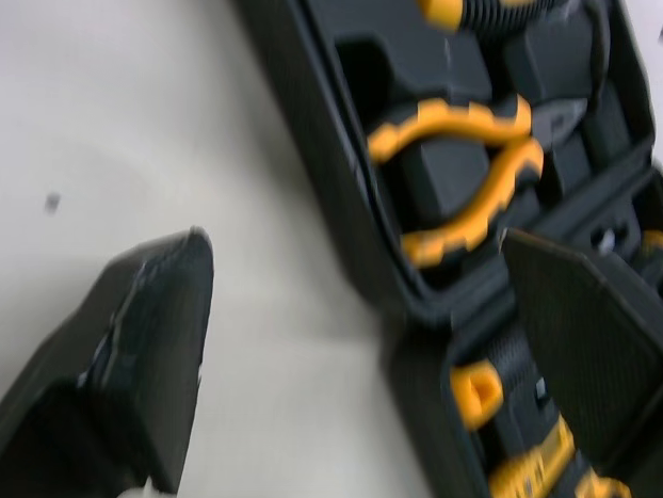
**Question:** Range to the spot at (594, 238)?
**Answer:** 7.4 inches

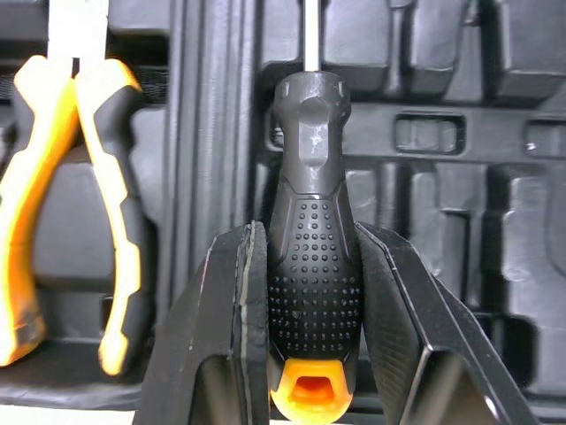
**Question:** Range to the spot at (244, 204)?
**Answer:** 4.1 inches

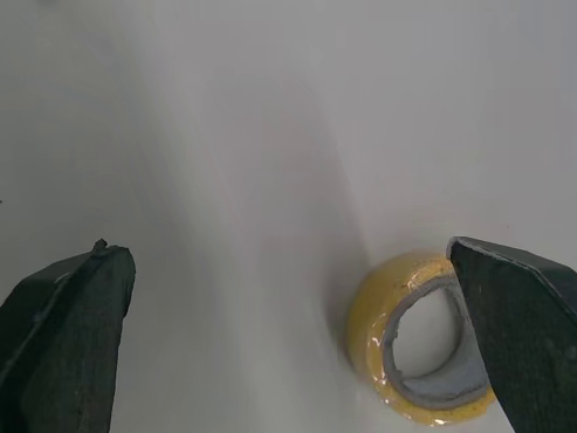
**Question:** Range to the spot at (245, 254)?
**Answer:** 5.2 inches

